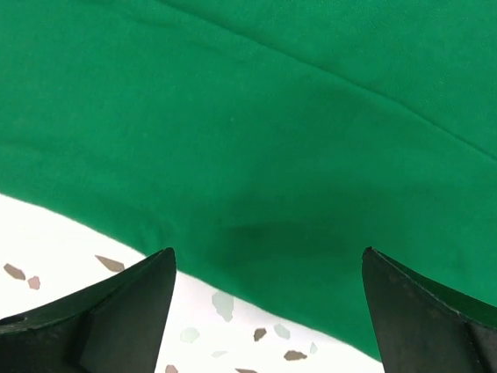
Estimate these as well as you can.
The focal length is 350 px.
fingertip approach offset of the green cloth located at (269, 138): 49 mm
